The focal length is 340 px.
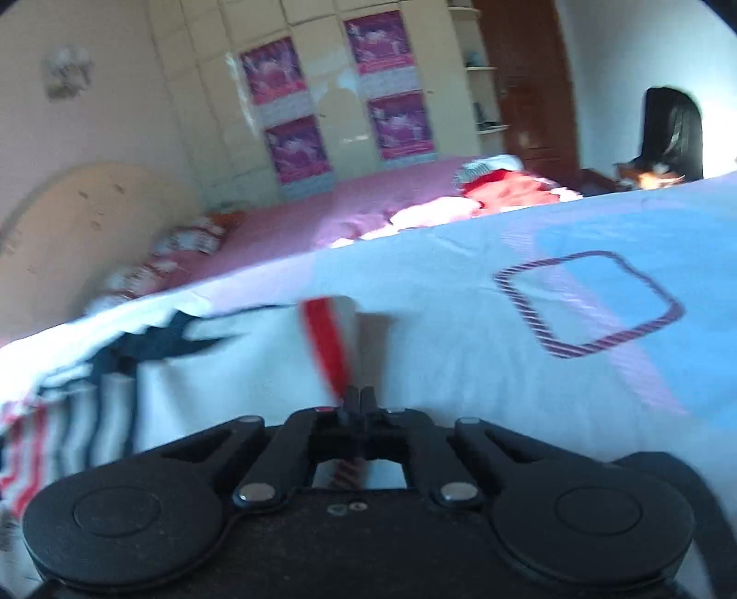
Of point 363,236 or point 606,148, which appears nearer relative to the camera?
point 363,236

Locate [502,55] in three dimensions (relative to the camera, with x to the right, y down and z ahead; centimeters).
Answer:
(122.1, -225.4, 217.2)

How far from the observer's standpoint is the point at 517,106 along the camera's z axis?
2.444m

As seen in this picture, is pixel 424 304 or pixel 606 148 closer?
pixel 424 304

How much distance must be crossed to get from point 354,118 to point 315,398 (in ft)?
8.001

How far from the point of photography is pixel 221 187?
94.63 inches

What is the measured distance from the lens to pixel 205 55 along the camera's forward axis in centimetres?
177.9

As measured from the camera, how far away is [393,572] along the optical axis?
1.63 inches

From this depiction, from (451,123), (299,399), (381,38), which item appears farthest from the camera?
(451,123)

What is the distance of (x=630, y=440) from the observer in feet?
0.374

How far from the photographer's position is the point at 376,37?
1788 mm

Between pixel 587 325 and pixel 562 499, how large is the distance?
166 millimetres

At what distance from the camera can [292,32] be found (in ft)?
5.726

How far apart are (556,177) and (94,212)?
3554 mm

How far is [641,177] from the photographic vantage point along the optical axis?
59.04 inches

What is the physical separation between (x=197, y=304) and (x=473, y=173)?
125.8 cm

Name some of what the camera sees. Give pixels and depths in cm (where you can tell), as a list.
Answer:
- sweater [70,405]
- pink bedspread [285,230]: 151.6 cm
- headboard [70,222]
- black chair [672,133]

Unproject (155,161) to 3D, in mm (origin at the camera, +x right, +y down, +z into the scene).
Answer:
(-1347, -1011, 1800)
